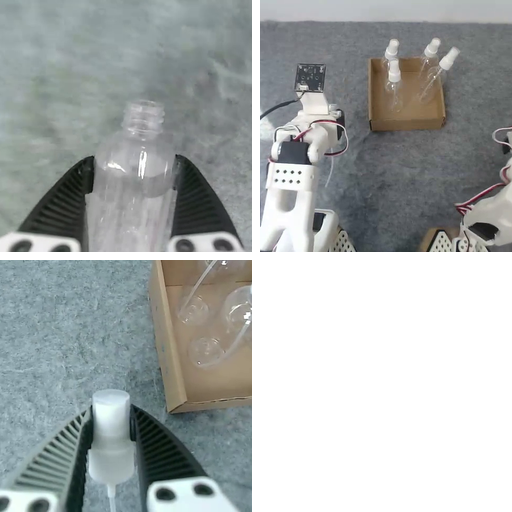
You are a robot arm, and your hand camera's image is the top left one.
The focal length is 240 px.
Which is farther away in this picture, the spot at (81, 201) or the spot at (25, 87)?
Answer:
the spot at (25, 87)
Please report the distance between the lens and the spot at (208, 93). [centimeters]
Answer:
13.2 centimetres
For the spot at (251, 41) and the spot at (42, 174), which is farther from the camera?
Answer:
the spot at (42, 174)
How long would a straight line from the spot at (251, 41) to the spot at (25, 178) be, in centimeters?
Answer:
15.4 centimetres
